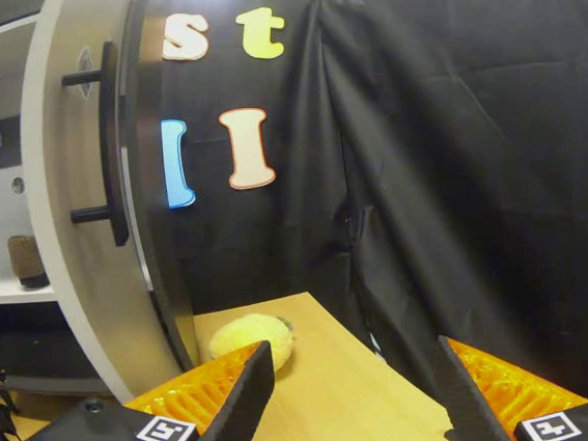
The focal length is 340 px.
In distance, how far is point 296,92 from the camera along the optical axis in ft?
3.969

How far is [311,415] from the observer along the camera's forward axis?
0.509 m

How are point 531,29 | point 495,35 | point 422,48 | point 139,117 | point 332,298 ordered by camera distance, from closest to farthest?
point 139,117 < point 531,29 < point 495,35 < point 422,48 < point 332,298

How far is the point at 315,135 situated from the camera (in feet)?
3.976

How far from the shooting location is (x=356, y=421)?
0.478 metres

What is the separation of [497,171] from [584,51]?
0.391 metres

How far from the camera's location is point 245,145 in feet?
3.656

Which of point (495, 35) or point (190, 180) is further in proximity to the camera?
point (190, 180)

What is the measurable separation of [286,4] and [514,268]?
1.423 m

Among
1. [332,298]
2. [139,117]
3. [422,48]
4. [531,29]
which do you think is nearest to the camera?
[139,117]

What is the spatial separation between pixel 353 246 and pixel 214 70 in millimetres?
878

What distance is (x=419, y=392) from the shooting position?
51.6 centimetres

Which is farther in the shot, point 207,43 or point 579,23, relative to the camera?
point 207,43

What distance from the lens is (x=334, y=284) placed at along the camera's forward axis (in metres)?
1.211

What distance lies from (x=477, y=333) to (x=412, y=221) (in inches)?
16.10

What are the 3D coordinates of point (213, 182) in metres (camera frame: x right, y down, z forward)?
(-0.271, -0.140, 1.060)

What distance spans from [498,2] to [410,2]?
33.0 centimetres

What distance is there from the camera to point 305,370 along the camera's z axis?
0.646 meters

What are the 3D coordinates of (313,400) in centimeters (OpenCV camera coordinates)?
(2.2, 39.5, 55.2)

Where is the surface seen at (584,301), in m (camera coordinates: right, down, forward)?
(0.598, 0.207, 0.473)

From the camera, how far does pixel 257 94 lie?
1123 mm

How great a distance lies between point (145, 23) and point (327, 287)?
1120 millimetres
